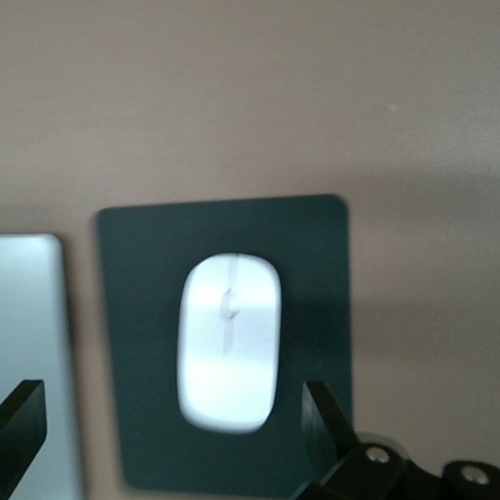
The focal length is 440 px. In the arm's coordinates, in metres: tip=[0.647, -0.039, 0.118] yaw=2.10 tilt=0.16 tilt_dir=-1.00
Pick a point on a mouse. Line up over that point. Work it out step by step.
Mouse: at (229, 342)
Where the gripper would land: (213, 322)
Offset right in the picture: about 0.009 m
Offset up in the picture: about -0.012 m
Picture right, in the arm's axes = (cos(yaw), sin(yaw)) = (cos(2.10), sin(2.10)) = (-0.505, 0.863)
Picture up, in the arm's axes = (-sin(yaw), cos(yaw)) = (-0.863, -0.505)
Move = offset right * picture right + offset up * picture up = 0.009 * (-0.505, 0.863) + (-0.012) * (-0.863, -0.505) = (0.006, 0.014) m
New position = tip + move = (0.647, -0.039) + (0.006, 0.014) = (0.653, -0.025) m
Distance to move = sqrt(0.006^2 + 0.014^2) = 0.015 m
Lined up to begin with (within 0.02 m)? 0.015 < 0.02, so yes
